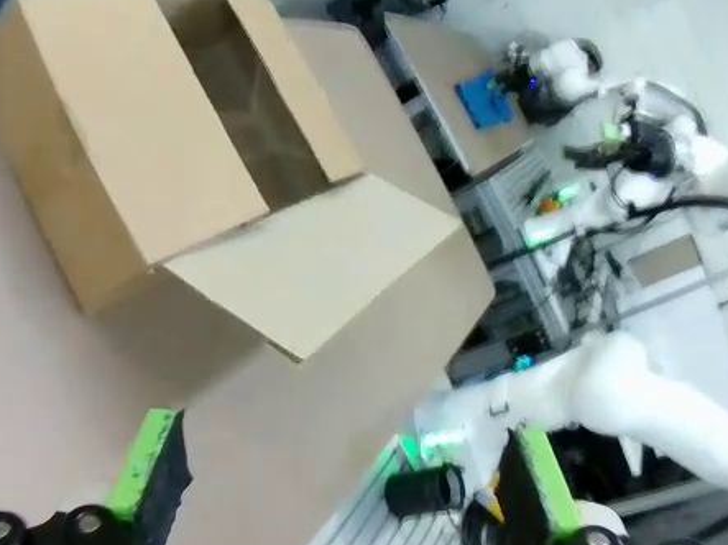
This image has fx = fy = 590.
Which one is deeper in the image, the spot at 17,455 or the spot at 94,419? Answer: The spot at 94,419
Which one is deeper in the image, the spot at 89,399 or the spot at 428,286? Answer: The spot at 428,286
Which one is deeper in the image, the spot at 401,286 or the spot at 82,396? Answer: The spot at 401,286
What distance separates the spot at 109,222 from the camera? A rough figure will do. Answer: About 404 mm
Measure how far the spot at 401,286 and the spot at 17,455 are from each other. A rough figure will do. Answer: About 609 mm
